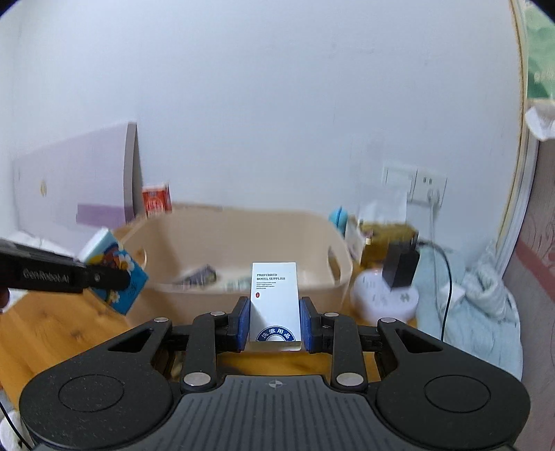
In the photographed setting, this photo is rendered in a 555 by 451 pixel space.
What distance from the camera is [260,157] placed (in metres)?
0.676

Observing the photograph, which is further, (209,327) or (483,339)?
(483,339)

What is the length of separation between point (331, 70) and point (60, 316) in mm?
779

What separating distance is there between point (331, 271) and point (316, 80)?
47.4cm

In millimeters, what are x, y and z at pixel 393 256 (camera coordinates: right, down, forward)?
(179, 20, 368)

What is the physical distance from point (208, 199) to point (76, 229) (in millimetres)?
692

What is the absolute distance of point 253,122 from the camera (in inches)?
25.05

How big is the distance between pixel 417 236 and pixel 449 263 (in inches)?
7.22

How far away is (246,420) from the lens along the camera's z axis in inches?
1.74

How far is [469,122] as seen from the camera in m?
0.463

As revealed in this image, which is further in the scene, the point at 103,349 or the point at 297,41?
the point at 297,41

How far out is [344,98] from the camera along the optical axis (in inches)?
21.42

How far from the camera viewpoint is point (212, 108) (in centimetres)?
64.5

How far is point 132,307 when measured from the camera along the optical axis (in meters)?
0.253

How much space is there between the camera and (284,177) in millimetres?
683

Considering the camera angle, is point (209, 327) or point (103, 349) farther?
point (209, 327)

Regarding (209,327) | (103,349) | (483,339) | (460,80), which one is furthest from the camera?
(460,80)

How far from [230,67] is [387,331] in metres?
0.730

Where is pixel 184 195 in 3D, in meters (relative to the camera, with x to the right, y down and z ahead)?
(-0.302, -0.159, 0.802)

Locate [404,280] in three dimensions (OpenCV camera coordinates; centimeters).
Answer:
(20.2, 5.7, 37.1)

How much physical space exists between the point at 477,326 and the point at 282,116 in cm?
67.7

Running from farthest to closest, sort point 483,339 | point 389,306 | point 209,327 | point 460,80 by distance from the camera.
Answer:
1. point 460,80
2. point 483,339
3. point 389,306
4. point 209,327

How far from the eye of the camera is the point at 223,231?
43.0cm
